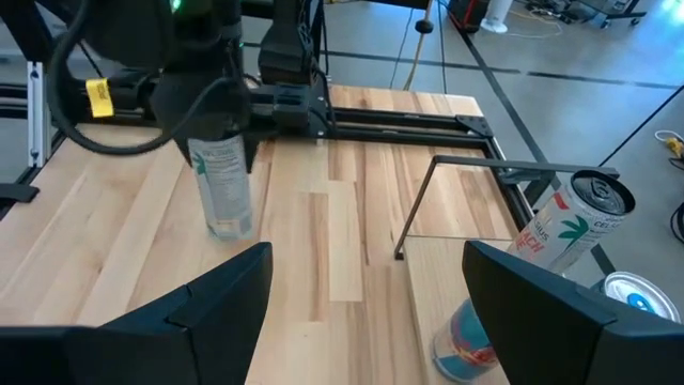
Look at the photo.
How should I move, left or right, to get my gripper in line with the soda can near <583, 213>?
Right.
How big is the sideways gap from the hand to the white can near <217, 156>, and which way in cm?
12.8cm left.
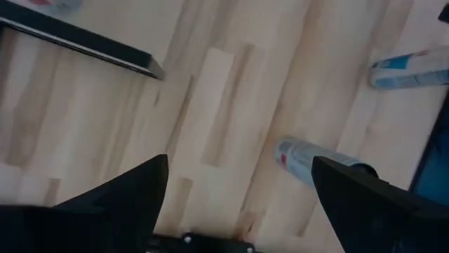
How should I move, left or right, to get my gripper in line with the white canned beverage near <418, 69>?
Right.
